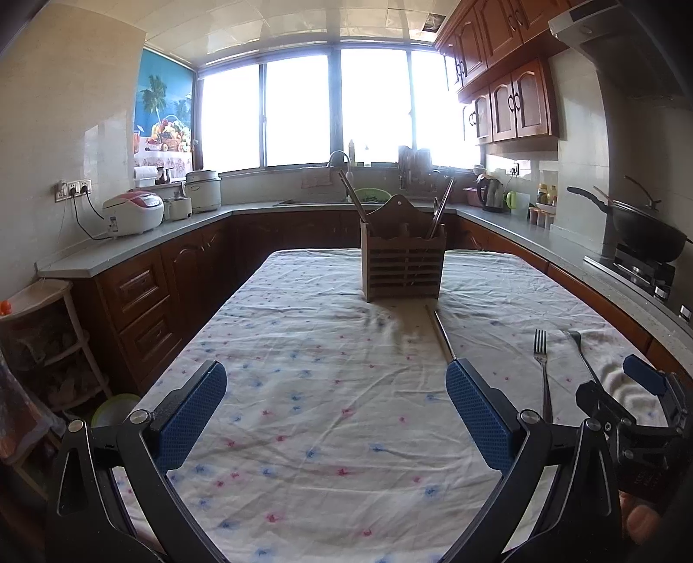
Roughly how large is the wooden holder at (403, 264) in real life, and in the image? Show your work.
True size ≈ 19.0 cm
Opposite edges: (402, 195), (405, 297)
Size in the image = √((405 - 402)² + (297 - 195)²) = 102 px
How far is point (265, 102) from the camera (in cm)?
195.0
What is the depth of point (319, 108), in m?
1.951
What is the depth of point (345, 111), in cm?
194.3
